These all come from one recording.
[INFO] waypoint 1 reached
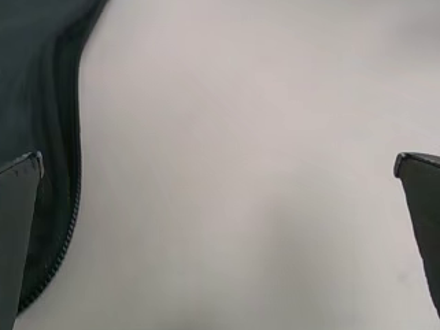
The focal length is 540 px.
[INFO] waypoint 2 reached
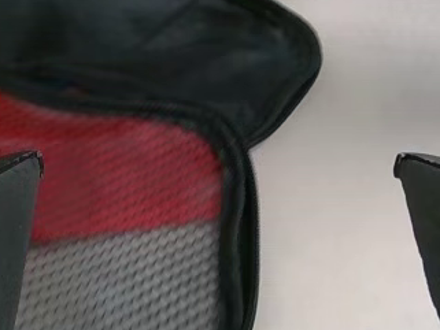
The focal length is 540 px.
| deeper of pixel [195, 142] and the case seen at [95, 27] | case seen at [95, 27] |
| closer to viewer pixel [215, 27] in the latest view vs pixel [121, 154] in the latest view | pixel [121, 154] in the latest view |
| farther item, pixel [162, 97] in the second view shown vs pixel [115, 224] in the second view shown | pixel [162, 97] in the second view shown |
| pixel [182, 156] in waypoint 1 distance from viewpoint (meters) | 0.193 |
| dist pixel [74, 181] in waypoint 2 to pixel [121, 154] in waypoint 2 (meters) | 0.023 |
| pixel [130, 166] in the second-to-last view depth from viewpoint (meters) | 0.190 |
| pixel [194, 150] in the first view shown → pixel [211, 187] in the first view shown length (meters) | 0.016 |
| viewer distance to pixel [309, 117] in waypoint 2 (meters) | 0.261 |
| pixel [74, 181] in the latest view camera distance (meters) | 0.217 |
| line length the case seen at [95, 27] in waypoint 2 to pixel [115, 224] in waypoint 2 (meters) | 0.127 |
